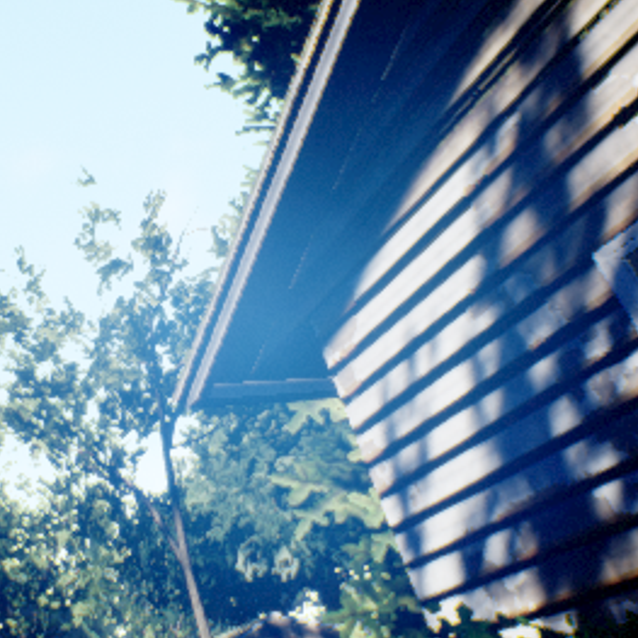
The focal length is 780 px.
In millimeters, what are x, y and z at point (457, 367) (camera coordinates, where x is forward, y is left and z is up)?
(4807, -749, -280)

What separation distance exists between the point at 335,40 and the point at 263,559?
158 feet

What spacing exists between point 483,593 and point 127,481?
32.1m

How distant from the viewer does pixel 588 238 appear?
163 inches

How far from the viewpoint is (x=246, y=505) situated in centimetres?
5122

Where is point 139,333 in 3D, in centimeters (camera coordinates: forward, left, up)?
(3112, 748, -58)

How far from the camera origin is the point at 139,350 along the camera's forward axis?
31728 millimetres

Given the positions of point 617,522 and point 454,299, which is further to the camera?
point 454,299

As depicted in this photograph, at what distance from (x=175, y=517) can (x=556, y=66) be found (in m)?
30.8

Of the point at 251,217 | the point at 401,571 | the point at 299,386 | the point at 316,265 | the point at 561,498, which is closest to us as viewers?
the point at 561,498

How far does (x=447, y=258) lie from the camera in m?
4.85

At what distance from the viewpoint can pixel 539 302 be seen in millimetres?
4369

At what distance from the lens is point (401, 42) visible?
512cm

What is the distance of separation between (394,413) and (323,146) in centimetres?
184

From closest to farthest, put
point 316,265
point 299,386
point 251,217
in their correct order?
point 251,217 → point 316,265 → point 299,386

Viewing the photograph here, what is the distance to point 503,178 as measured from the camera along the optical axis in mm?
4532

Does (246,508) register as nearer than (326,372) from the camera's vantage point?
No

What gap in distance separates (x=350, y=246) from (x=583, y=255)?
5.71ft

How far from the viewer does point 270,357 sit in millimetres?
6342

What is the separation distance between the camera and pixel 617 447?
405 centimetres

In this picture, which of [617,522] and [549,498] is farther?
[549,498]

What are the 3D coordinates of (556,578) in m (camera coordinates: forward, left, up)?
(4.32, -1.15, -1.32)

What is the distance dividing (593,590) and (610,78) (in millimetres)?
2458
